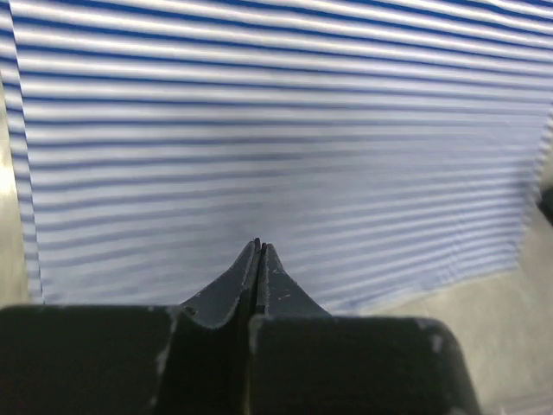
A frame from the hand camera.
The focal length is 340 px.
Q1. Can you tell how far pixel (62, 284) is from the camera? (in centimetres)
A1. 17.2 centimeters

Q2. How far off is pixel (52, 350) from whoever took this picture? (in centimetres)
A2. 3.1 centimeters

Q3. Give me the direct distance from pixel (497, 221) to pixel (52, 350). (in centimetres)
A3. 35.8 centimeters

Q4. How far is pixel (441, 163) away from pixel (62, 284)? (in centimetres)
A4. 25.9 centimeters

Q5. From the camera, how far is pixel (497, 221)? (in centimetres)
A5. 30.9 centimeters

Q6. What's the length of the vector from pixel (369, 51) to pixel (48, 54)? (in centimetres)
A6. 16.4 centimeters

Q7. How far away from the viewer does pixel (441, 163) sit? (in centimetres)
A7. 25.4 centimeters

